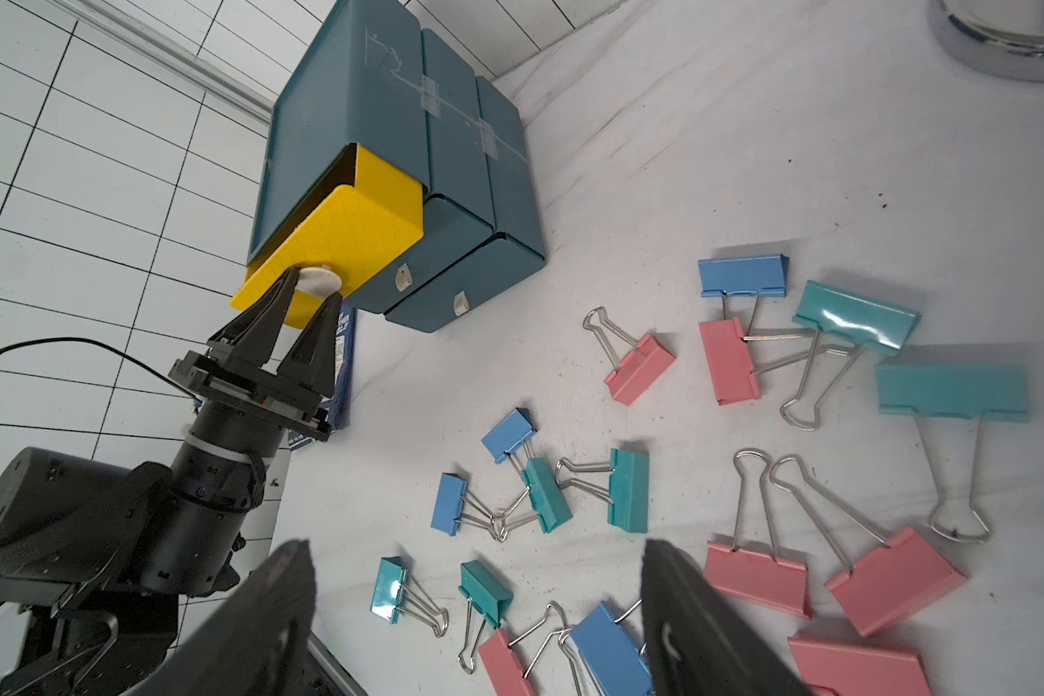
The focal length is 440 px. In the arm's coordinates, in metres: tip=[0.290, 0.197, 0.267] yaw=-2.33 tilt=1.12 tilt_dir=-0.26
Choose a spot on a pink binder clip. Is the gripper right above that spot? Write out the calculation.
Pink binder clip: pixel (883, 587)
Where the gripper would land: (781, 553)
Offset right in the picture ≈ 0.043 m
Offset up in the picture ≈ -0.013 m
Picture right, in the arm's axes = (cos(yaw), sin(yaw)) = (cos(-2.33), sin(-2.33)) = (-0.688, -0.725)
Picture up, in the arm's axes = (-sin(yaw), cos(yaw)) = (0.725, -0.688)
Move = offset right * picture right + offset up * picture up = 0.043 * (-0.688, -0.725) + (-0.013) * (0.725, -0.688) = (-0.039, -0.022) m
New position = tip + move = (0.290, 0.197) + (-0.039, -0.022) = (0.251, 0.175) m
Length of the move = sqrt((-0.039)^2 + (-0.022)^2) = 0.045 m
Lined up (within 0.02 m)? 0.045 >= 0.02, so no
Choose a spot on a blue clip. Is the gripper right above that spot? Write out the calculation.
Blue clip: pixel (512, 431)
Where the gripper would land: (781, 553)
Offset right in the picture ≈ -0.189 m
Offset up in the picture ≈ 0.089 m
Picture right, in the arm's axes = (cos(yaw), sin(yaw)) = (cos(-2.33), sin(-2.33)) = (-0.688, -0.725)
Picture up, in the arm's axes = (-sin(yaw), cos(yaw)) = (0.725, -0.688)
Move = offset right * picture right + offset up * picture up = -0.189 * (-0.688, -0.725) + 0.089 * (0.725, -0.688) = (0.195, 0.076) m
New position = tip + move = (0.290, 0.197) + (0.195, 0.076) = (0.485, 0.273) m
Length of the move = sqrt(0.195^2 + 0.076^2) = 0.209 m
Lined up (within 0.02 m)? 0.209 >= 0.02, so no
